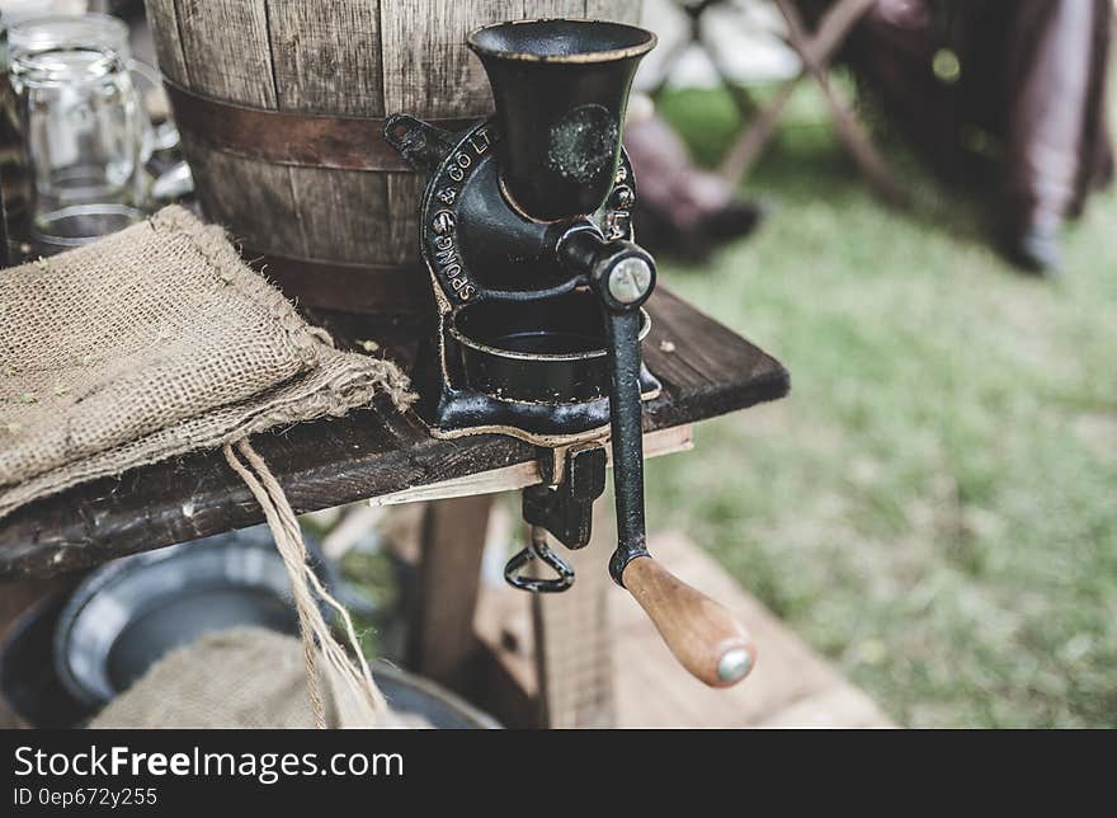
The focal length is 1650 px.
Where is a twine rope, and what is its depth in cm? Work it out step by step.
Position in the image: (309, 595)
Edges: (243, 440), (370, 724)
Apparent size = √((370 − 243)² + (724 − 440)²) = 311 px
Real size ≈ 15.1 cm
Distance = focal length × real size ÷ apparent size = 1650 × 15.1 ÷ 311 = 80.1 cm
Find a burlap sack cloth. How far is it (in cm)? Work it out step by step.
Position in the image: (234, 689)
Edges: (89, 724), (429, 724)
Apparent size = 429 − 89 = 340 px
Real size ≈ 23.0 cm
Distance = focal length × real size ÷ apparent size = 1650 × 23.0 ÷ 340 = 111.6 cm
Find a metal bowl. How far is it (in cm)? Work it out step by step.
Position in the image: (166, 607)
Edges: (55, 658), (281, 559)
Apparent size = √((281 − 55)² + (658 − 559)²) = 247 px
Real size ≈ 19.7 cm
Distance = focal length × real size ÷ apparent size = 1650 × 19.7 ÷ 247 = 131.6 cm
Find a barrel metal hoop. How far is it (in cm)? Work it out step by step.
Position in the image: (291, 132)
Edges: (174, 117), (484, 117)
Apparent size = 484 − 174 = 310 px
Real size ≈ 16.7 cm
Distance = focal length × real size ÷ apparent size = 1650 × 16.7 ÷ 310 = 88.9 cm
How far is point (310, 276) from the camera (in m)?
0.941
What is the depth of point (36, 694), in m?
1.300
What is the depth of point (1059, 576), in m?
1.644
